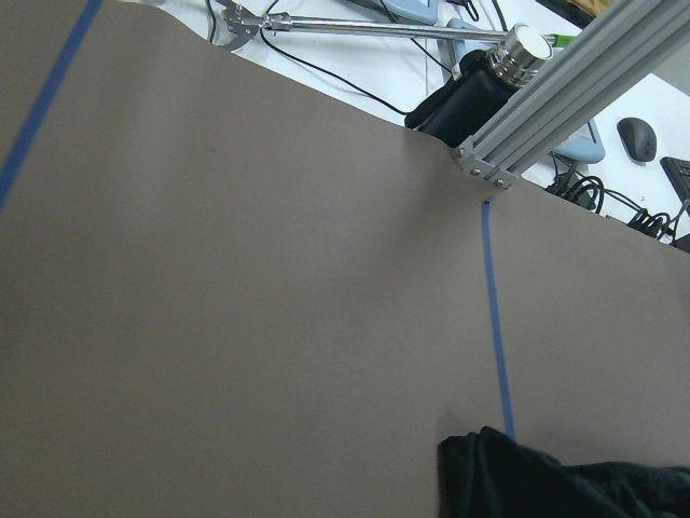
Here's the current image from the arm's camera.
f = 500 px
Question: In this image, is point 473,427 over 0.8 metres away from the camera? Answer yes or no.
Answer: No.

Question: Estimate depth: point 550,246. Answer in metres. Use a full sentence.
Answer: Point 550,246 has a depth from the camera of 0.554 metres.

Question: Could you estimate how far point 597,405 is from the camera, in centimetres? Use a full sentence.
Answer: Relative to the camera, point 597,405 sits at a depth of 47.0 centimetres.

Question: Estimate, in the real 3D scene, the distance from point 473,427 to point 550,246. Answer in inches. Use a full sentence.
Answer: A string stretched from point 473,427 to point 550,246 would measure 9.8 inches.

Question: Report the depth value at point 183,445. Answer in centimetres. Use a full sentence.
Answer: The z-distance from the camera to point 183,445 is 30.2 centimetres.

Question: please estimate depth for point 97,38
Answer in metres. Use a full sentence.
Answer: Measured from the camera, point 97,38 is 0.401 metres away.

